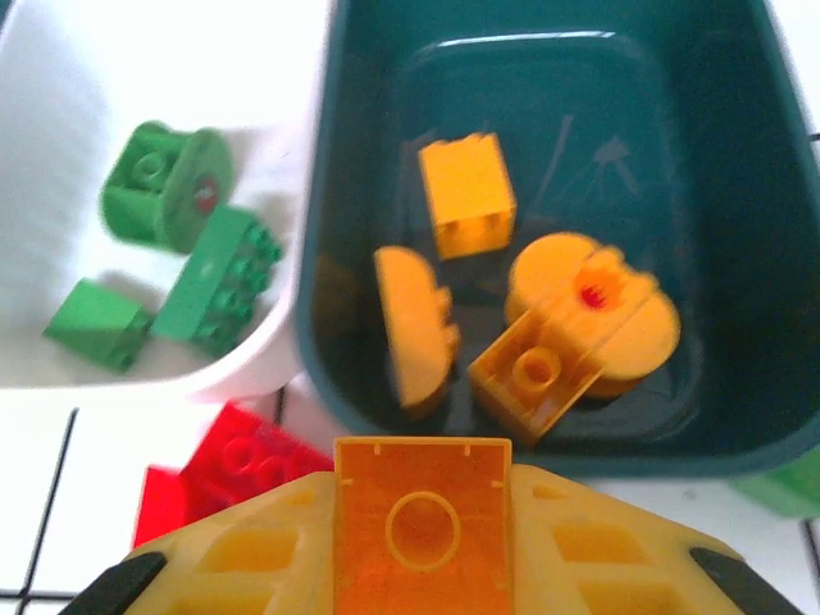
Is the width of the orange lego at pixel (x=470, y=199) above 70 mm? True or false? False.
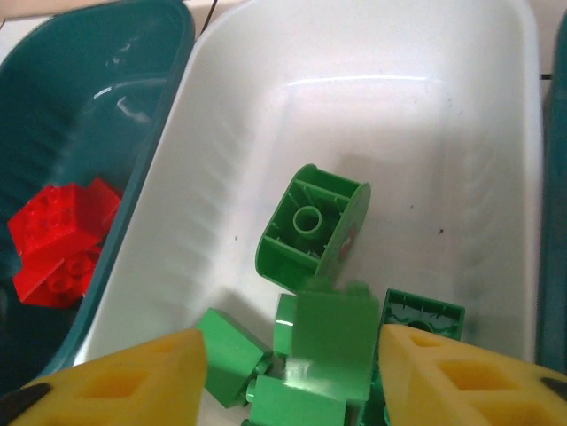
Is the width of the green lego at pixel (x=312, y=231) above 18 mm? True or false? True.
